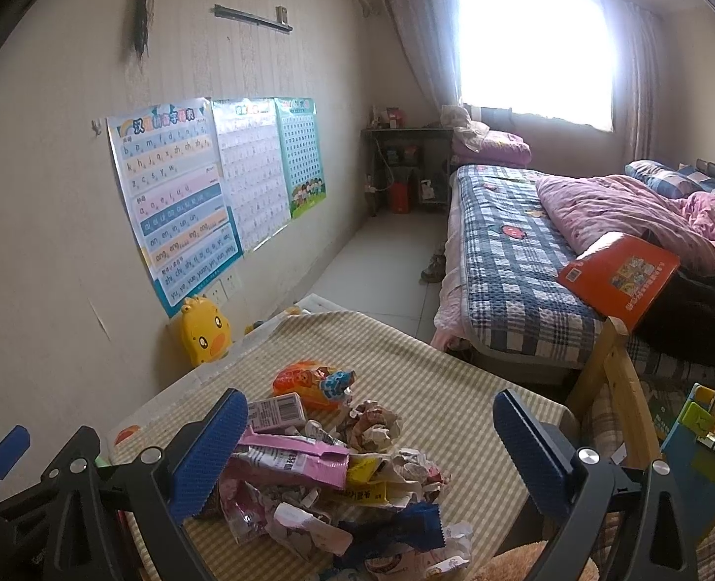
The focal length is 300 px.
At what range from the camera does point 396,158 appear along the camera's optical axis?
2.373 m

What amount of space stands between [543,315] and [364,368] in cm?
31.6

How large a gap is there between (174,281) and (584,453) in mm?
922

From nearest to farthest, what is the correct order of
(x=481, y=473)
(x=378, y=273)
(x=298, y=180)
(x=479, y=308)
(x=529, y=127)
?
(x=481, y=473), (x=479, y=308), (x=298, y=180), (x=378, y=273), (x=529, y=127)

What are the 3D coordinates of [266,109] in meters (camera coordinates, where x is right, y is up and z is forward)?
(-0.376, 0.741, 1.040)

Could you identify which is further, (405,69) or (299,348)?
(405,69)

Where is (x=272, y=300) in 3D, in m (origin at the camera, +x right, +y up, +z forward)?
(-0.363, -0.040, 1.255)

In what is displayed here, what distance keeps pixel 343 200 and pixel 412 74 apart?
1.381 meters

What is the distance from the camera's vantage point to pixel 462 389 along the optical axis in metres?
0.401

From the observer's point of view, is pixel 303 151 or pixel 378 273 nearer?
pixel 303 151

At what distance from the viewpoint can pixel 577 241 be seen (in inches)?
24.20

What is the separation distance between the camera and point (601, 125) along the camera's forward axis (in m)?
1.757

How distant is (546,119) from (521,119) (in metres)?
0.246

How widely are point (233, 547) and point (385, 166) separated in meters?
2.552

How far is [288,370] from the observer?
1.429 feet

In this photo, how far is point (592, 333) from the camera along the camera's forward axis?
415 mm

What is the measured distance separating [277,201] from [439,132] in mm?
1525

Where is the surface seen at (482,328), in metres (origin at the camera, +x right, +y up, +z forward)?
(0.200, -0.059, 0.456)

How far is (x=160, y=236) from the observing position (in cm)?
69.4

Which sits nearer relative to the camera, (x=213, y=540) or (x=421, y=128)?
(x=213, y=540)

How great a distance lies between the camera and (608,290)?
1.396ft

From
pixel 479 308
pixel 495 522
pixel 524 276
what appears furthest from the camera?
pixel 524 276

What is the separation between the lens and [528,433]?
74 millimetres
